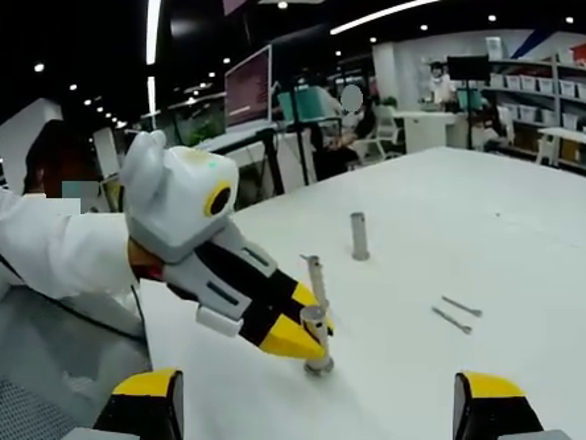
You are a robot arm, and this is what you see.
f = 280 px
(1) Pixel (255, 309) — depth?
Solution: 186 mm
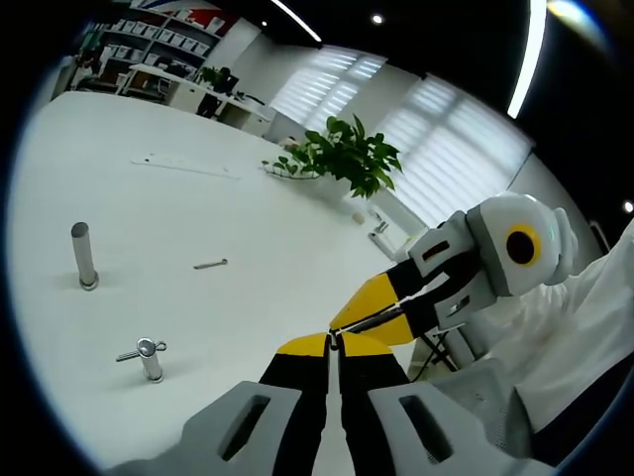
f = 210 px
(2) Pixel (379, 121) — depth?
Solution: 2387 mm
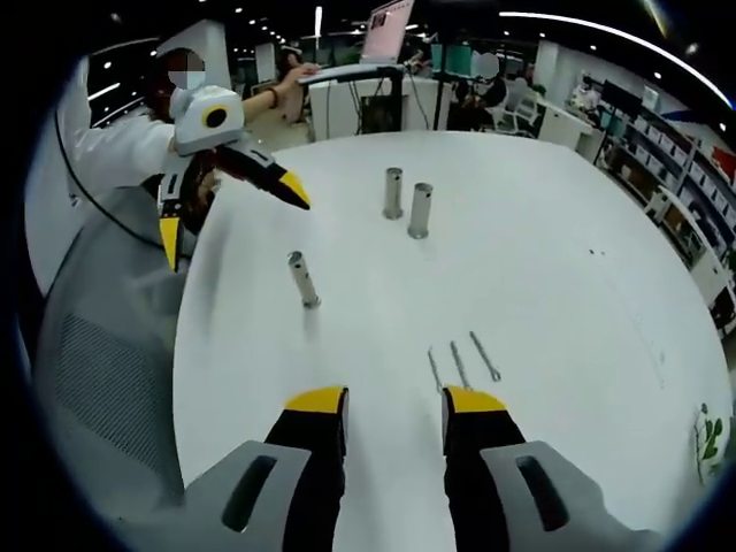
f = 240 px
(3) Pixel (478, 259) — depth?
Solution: 266 mm
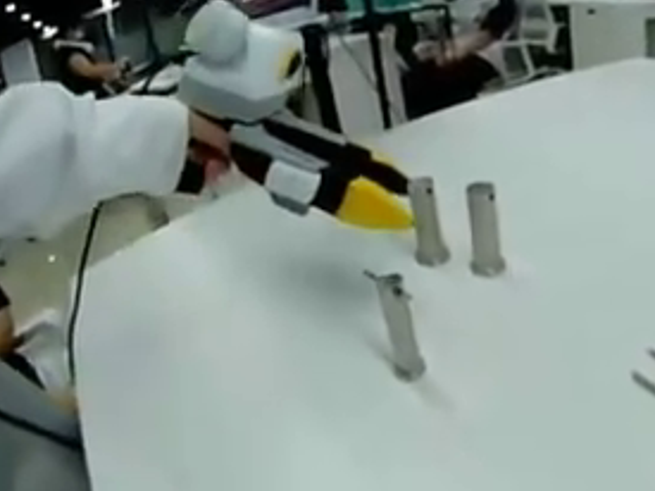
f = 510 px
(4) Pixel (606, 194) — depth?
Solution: 408 mm
